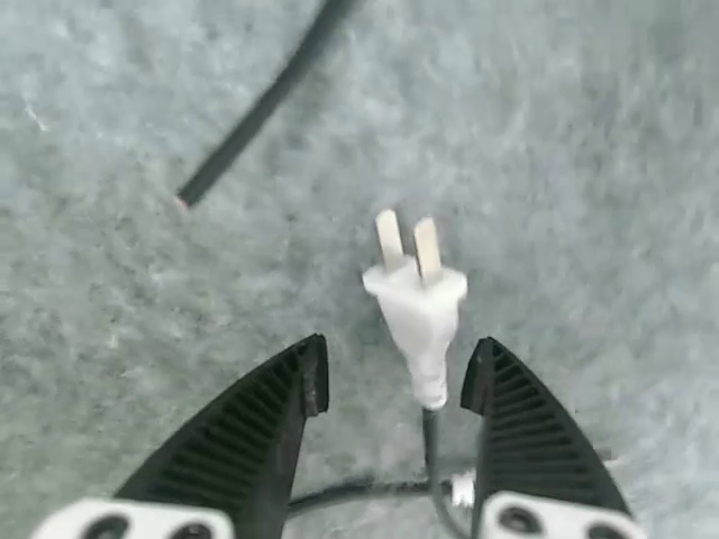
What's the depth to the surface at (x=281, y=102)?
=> From the lens, the surface at (x=281, y=102) is about 11.6 cm away.
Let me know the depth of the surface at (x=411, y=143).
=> The surface at (x=411, y=143) sits 12.5 cm from the camera.
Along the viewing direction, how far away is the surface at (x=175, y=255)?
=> The scene depth at the surface at (x=175, y=255) is 12.6 cm.
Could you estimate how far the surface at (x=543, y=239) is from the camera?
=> The distance between the lens and the surface at (x=543, y=239) is 14.2 cm.
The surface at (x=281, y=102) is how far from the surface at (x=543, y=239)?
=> The vector from the surface at (x=543, y=239) to the surface at (x=281, y=102) has a length of 7.9 cm.
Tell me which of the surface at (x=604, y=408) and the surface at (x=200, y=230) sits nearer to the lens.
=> Of the surface at (x=604, y=408) and the surface at (x=200, y=230), nearest the camera position is the surface at (x=200, y=230).
